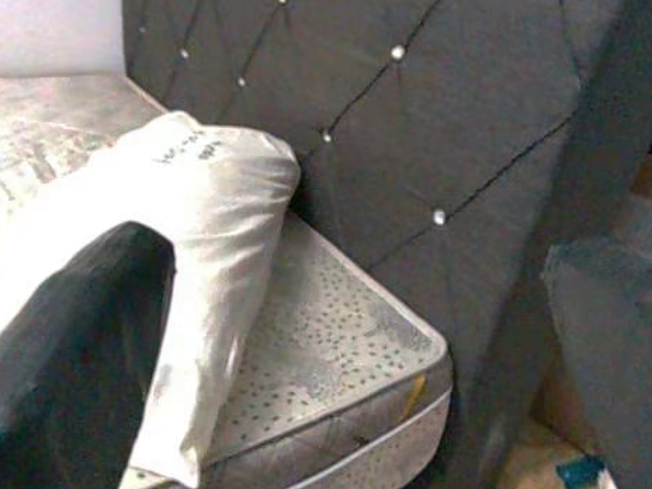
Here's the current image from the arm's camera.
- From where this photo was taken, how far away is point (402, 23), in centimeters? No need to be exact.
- Looks like 69 cm.
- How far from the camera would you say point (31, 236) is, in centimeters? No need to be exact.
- Somewhere near 60 cm.
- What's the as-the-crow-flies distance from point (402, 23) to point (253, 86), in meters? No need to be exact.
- 0.39 m
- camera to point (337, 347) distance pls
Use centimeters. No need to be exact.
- Point (337, 347) sits about 71 cm away.
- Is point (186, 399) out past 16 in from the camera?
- Yes
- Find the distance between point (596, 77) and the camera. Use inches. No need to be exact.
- Its depth is about 21 in.
